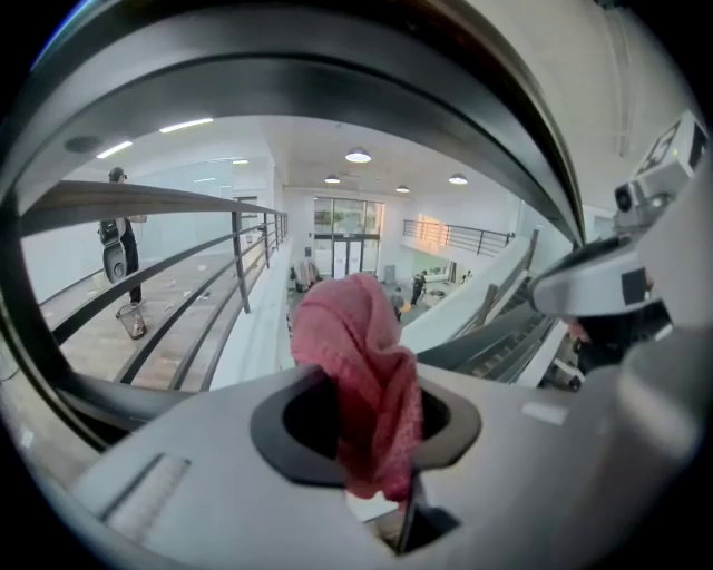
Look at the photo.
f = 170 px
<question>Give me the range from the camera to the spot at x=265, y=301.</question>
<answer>1468mm.</answer>
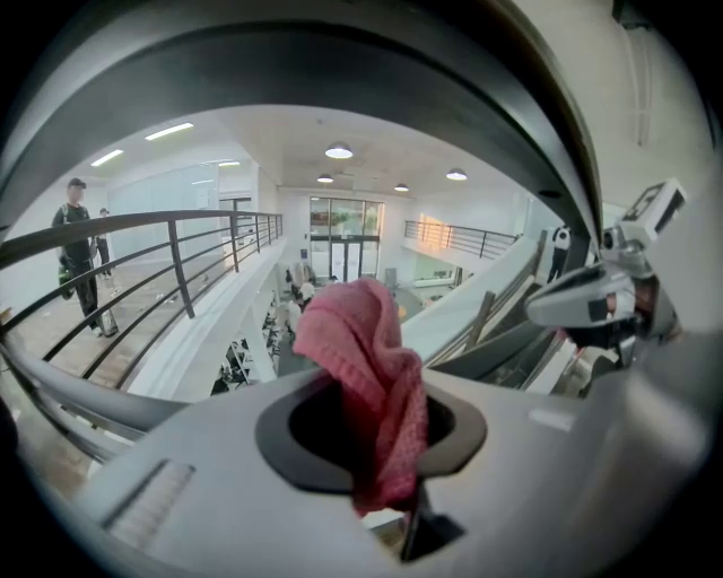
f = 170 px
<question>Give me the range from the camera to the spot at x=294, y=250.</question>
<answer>7046mm.</answer>
